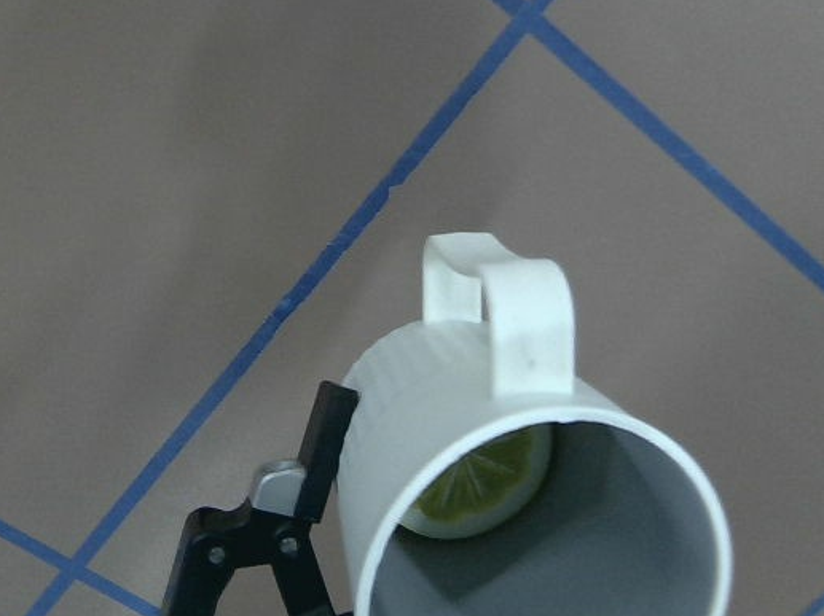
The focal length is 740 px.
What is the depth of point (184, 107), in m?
0.355
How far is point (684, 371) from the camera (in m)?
0.409
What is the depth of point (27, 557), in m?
0.428
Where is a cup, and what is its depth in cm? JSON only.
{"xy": [459, 382], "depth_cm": 19.1}
